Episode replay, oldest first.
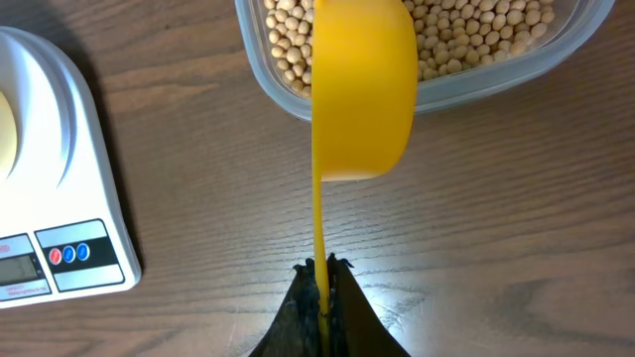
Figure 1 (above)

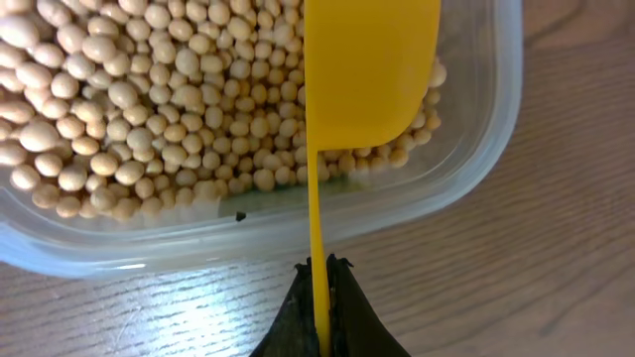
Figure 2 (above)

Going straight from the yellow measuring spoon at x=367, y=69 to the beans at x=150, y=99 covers 0.07 meters.
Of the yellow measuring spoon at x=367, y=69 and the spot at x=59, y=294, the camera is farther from the spot at x=59, y=294.
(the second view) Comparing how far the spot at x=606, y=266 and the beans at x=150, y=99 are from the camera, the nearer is the beans at x=150, y=99.
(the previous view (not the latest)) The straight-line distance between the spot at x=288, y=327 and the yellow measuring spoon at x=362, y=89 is 0.07 meters.
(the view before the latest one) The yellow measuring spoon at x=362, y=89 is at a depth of 0.09 meters.
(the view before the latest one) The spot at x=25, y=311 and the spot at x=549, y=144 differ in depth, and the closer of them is the spot at x=549, y=144.
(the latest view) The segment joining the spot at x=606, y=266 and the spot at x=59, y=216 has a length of 0.30 meters.
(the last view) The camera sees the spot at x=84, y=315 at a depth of 0.15 meters.
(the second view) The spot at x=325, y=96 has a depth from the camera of 0.09 meters.
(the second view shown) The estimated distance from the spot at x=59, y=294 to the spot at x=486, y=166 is 0.19 meters.
